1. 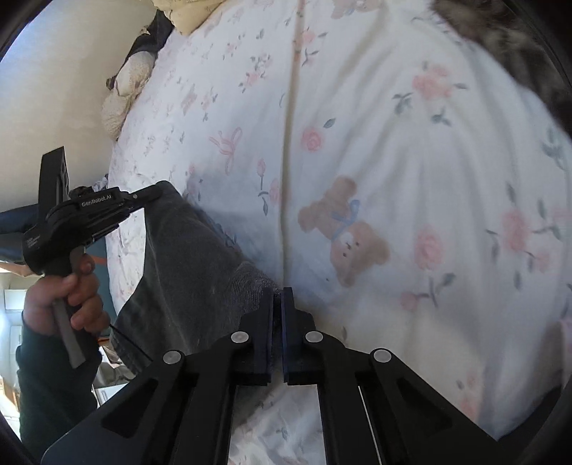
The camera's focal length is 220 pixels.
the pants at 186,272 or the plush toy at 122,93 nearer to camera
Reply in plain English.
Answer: Pretty sure it's the pants.
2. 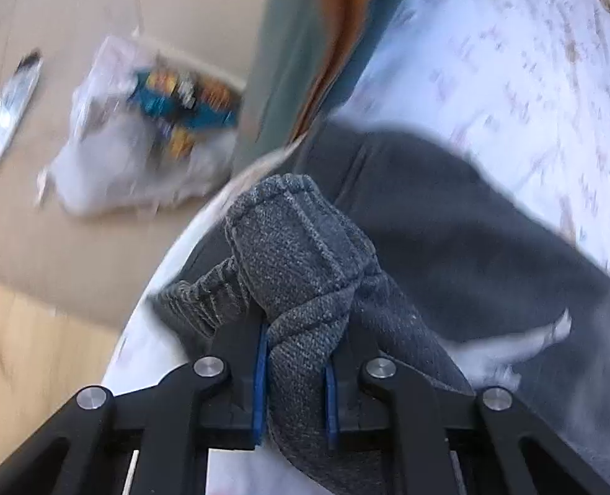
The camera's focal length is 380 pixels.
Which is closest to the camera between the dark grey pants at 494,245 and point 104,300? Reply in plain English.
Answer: The dark grey pants at 494,245.
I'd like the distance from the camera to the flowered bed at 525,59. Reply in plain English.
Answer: I'd estimate 16.1 inches.
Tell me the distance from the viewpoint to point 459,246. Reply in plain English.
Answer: Estimated at 10.7 inches.
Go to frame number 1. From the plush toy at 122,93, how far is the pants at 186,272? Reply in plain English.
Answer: It's about 44.7 inches.
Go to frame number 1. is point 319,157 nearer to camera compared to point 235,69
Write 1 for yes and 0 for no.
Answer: 1
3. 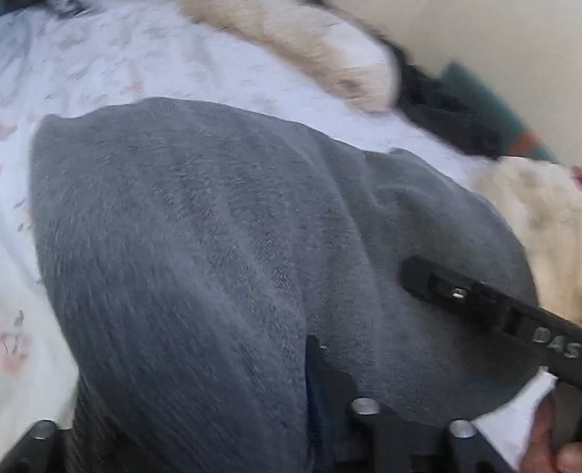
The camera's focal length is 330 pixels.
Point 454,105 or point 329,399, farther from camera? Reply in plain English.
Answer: Point 454,105 is further.
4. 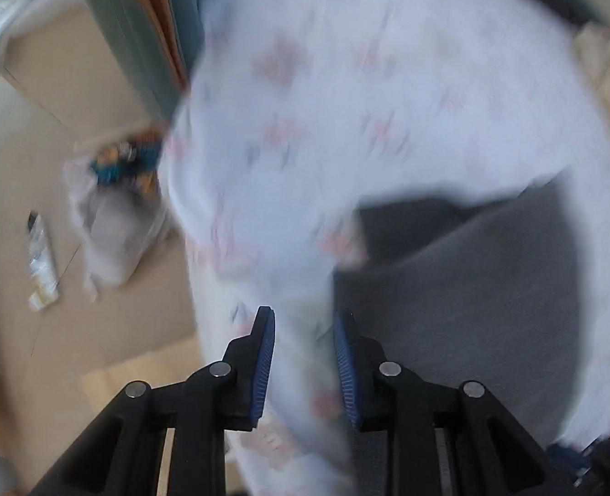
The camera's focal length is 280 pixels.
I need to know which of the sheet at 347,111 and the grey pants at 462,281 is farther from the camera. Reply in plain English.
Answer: It's the sheet.
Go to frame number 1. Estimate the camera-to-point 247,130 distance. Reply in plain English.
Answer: Depth: 7.7 inches.
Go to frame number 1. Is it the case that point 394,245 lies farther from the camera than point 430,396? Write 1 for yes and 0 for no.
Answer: 1
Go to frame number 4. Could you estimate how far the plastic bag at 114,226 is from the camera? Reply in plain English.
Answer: About 20.5 inches.
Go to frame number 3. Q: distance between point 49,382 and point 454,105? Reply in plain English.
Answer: About 42.4 inches apart.
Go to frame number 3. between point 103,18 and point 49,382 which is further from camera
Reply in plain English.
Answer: That would be point 103,18.
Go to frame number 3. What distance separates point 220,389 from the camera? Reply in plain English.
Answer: Maybe 2.8 inches.
